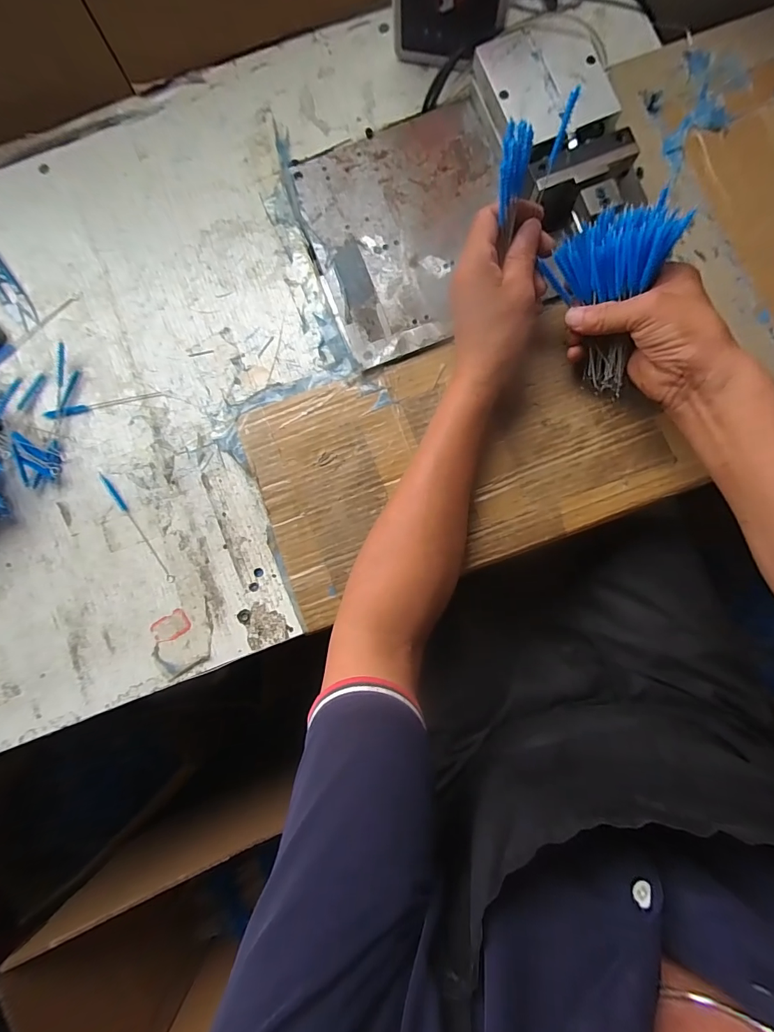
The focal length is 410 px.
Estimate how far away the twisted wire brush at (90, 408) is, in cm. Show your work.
Edges: (43, 416), (168, 394)
Real size across the view: about 12.7 cm
Apparent size = sqrt((168 - 43)^2 + (416 - 394)^2) = 127 px
Depth = focal length * real size / apparent size = 410 * 12.7 / 127 = 41.0 cm
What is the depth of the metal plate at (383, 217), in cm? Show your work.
Edges: (362, 137), (443, 341)
Real size across the view: about 21.7 cm
Apparent size = sqrt((443 - 362)^2 + (341 - 137)^2) = 219 px
Depth = focal length * real size / apparent size = 410 * 21.7 / 219 = 40.6 cm
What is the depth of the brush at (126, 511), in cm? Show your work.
Edges: (99, 472), (173, 579)
Real size across the view: about 12.6 cm
Apparent size = sqrt((173 - 99)^2 + (579 - 472)^2) = 130 px
Depth = focal length * real size / apparent size = 410 * 12.6 / 130 = 39.7 cm
